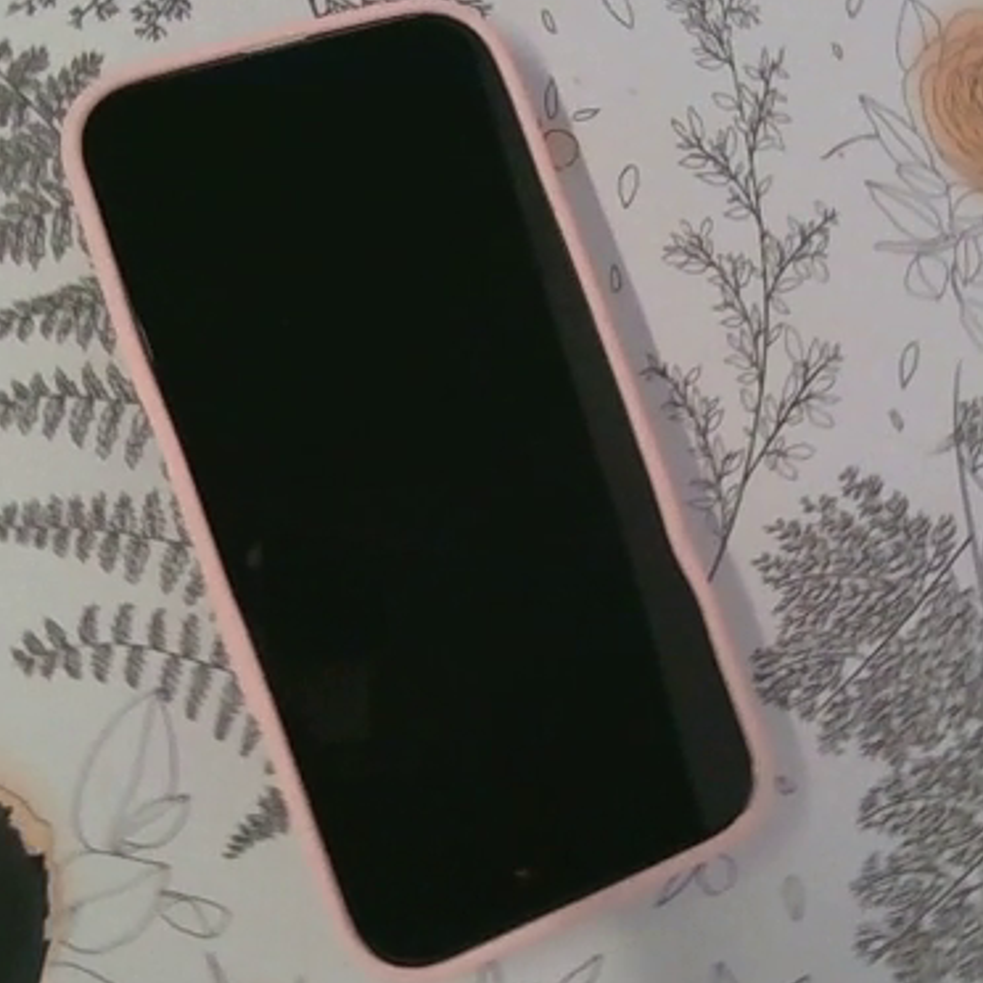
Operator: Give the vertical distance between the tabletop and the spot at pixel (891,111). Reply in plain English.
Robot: It's 0.0 centimetres up.
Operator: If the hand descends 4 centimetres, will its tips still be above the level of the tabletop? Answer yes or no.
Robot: yes
